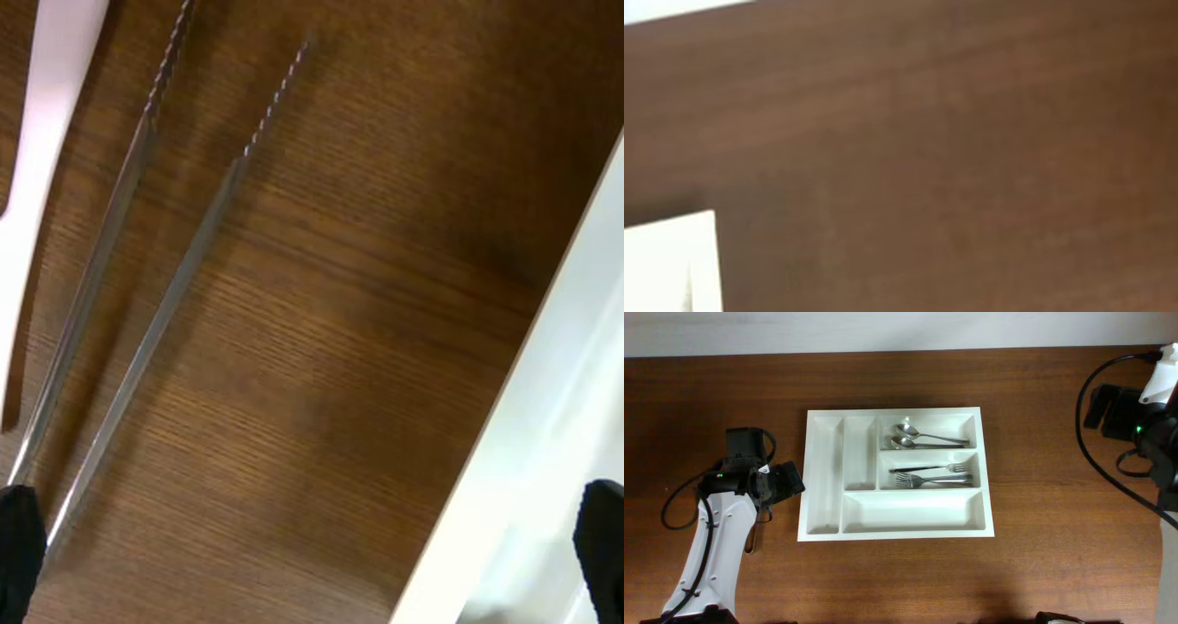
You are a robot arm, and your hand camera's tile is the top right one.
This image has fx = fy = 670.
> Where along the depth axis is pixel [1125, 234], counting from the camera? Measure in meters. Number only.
0.491
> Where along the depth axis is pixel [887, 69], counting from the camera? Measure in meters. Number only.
0.576
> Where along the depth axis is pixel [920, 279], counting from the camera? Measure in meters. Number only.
0.493
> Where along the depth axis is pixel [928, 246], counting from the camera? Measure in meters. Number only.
0.503
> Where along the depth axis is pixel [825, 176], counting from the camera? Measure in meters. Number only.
0.539
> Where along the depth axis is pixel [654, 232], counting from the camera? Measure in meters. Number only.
0.476
